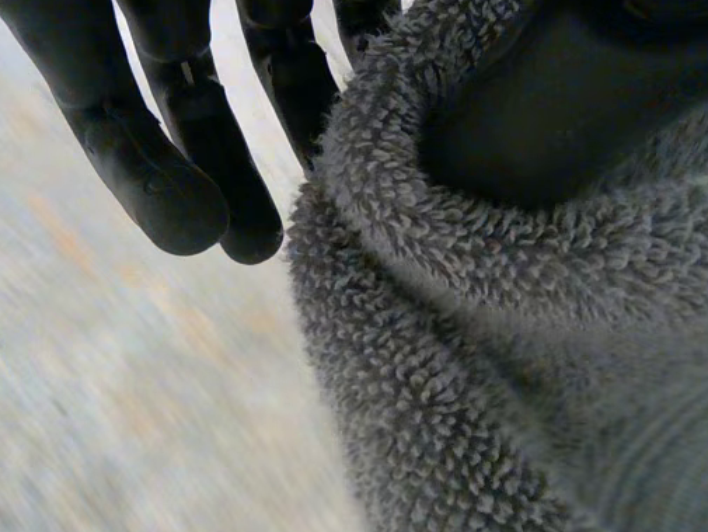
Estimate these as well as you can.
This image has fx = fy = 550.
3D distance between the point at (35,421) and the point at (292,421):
238 mm.
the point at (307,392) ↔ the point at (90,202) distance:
289 mm.
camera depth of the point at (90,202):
548 mm.
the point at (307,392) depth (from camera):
516 mm.
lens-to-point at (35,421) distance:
500 mm.
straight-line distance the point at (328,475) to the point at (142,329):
224 mm.
